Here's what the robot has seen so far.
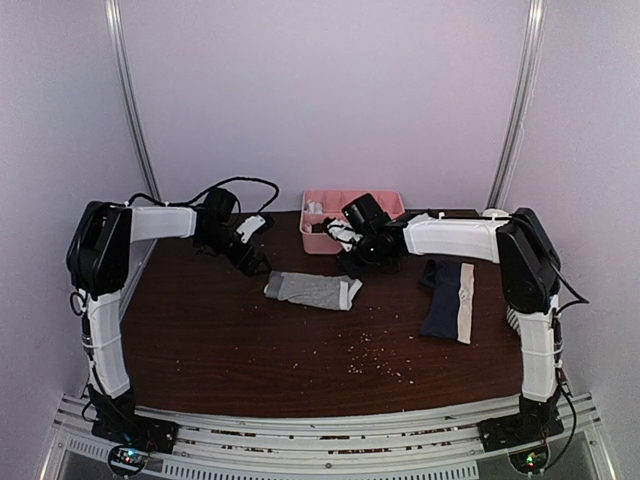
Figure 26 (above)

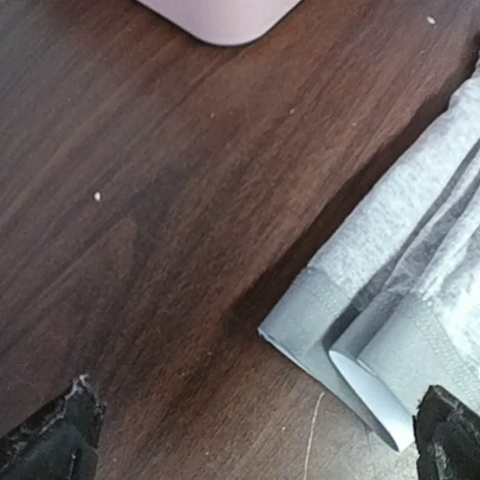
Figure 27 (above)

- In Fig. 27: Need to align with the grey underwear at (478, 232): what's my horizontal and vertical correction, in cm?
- 9 cm right and 2 cm up
